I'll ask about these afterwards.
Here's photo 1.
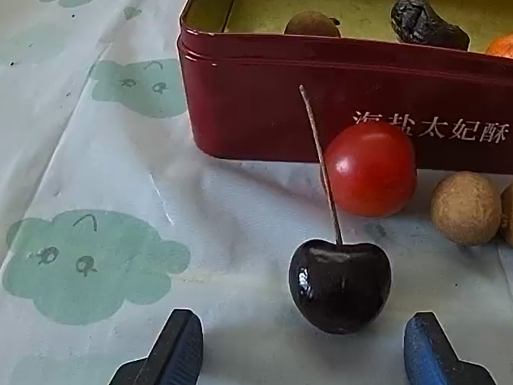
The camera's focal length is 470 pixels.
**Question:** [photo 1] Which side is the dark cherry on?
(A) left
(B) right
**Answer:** (B)

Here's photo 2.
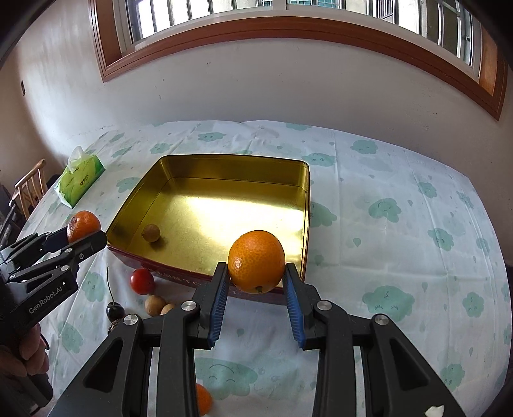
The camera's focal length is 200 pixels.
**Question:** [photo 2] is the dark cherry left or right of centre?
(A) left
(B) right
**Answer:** (A)

